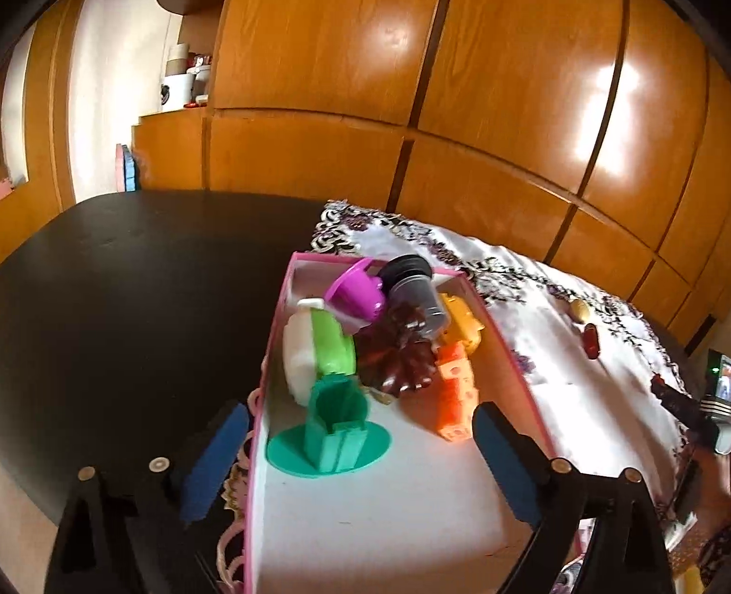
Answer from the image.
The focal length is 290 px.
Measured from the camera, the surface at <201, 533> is 4.0 inches away.
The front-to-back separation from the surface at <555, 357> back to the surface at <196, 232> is 2.8 inches.
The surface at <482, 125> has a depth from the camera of 16.9 inches.
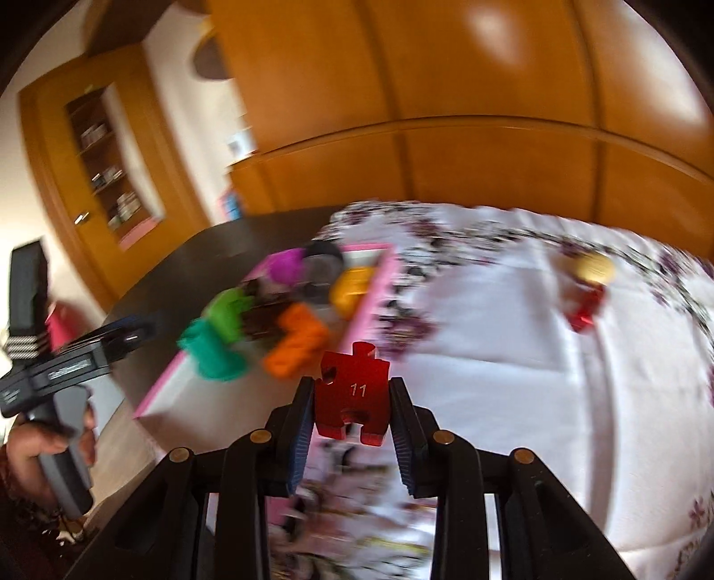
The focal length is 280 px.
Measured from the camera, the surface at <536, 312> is 8.7 inches away.
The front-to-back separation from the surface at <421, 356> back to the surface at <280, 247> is 10.4 inches.
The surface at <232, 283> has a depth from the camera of 17.0 inches.
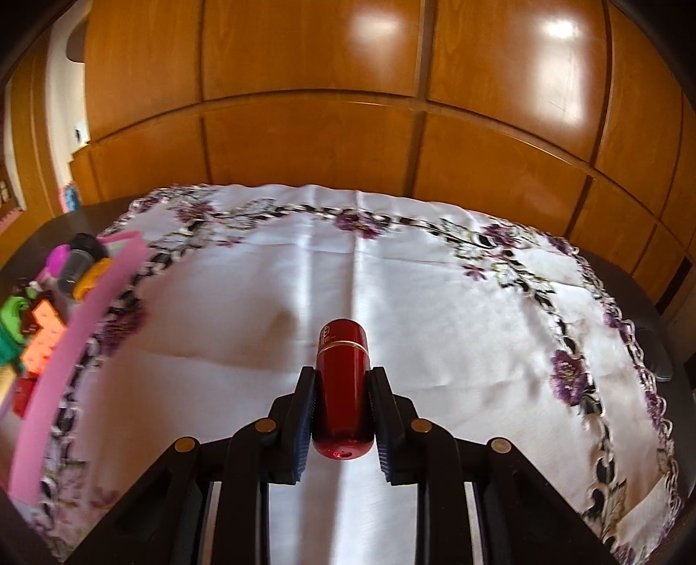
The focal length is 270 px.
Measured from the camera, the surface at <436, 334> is 7.9 inches away.
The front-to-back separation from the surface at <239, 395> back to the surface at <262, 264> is 3.6 inches.
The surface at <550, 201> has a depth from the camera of 15.3 inches.
